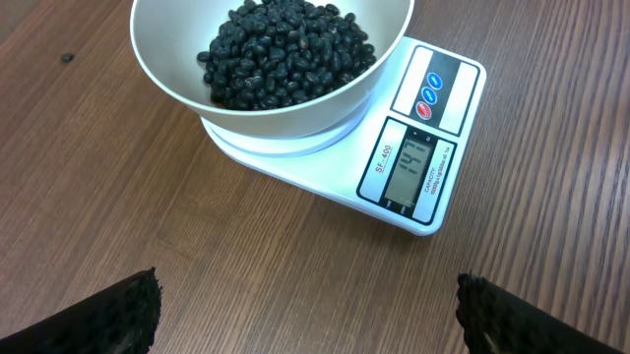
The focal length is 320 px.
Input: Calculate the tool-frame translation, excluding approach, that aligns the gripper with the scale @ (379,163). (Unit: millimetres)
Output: right by 46 / down by 20
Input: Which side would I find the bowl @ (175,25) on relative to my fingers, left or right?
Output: left
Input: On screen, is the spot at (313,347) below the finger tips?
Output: yes
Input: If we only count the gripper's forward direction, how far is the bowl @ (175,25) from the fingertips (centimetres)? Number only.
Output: 17.6
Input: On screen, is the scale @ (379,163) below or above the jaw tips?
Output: above
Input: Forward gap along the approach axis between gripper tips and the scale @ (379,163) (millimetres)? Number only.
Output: 141
